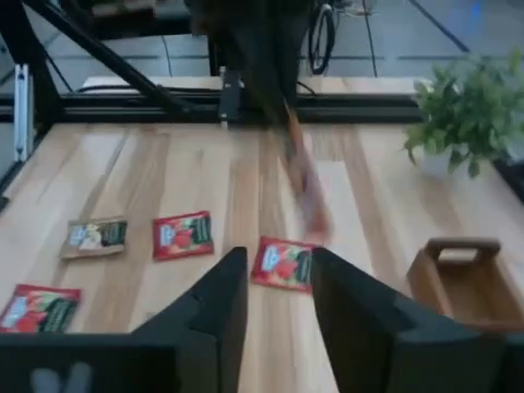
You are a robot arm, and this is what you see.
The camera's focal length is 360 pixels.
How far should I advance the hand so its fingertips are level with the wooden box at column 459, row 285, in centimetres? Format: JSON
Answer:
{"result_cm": 22.6}
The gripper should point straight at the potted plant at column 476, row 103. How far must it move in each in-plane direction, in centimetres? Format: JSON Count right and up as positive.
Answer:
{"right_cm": 26.4, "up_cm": 1.5}
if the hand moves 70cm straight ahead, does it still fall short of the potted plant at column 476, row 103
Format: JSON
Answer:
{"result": false}
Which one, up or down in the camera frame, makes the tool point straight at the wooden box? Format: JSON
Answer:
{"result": "down"}
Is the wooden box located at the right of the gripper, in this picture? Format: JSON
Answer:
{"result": true}
